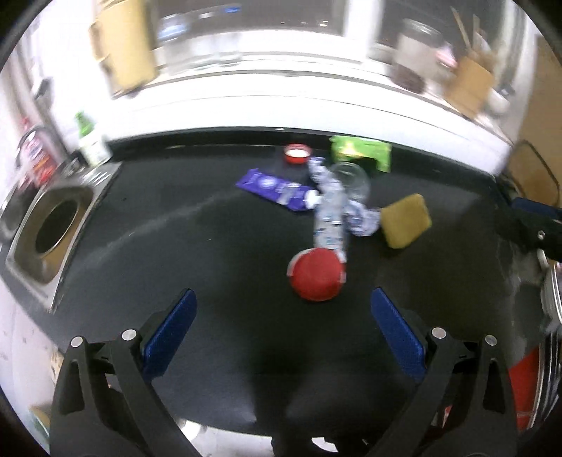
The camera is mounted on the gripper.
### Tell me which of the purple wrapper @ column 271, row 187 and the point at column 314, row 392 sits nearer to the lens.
Comparing the purple wrapper @ column 271, row 187 with the point at column 314, row 392, the nearer to the camera is the point at column 314, row 392.

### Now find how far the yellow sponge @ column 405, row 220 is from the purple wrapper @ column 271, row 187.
The 3D distance between the purple wrapper @ column 271, row 187 and the yellow sponge @ column 405, row 220 comes to 231 millimetres.

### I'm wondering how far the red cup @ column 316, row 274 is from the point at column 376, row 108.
The distance separating the point at column 376, row 108 and the red cup @ column 316, row 274 is roughly 359 millimetres.

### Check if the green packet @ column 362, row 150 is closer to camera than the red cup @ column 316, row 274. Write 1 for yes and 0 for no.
0

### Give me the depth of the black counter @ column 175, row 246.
The distance from the camera to the black counter @ column 175, row 246 is 311 millimetres.

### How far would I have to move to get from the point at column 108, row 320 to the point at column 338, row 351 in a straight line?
Taking depth into account, the point at column 108, row 320 and the point at column 338, row 351 are 339 millimetres apart.

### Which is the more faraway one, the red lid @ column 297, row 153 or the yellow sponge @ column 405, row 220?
Checking the red lid @ column 297, row 153 against the yellow sponge @ column 405, row 220, the farther from the camera turns out to be the red lid.

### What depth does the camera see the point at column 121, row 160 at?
Seen from the camera, the point at column 121, row 160 lies at a depth of 449 millimetres.

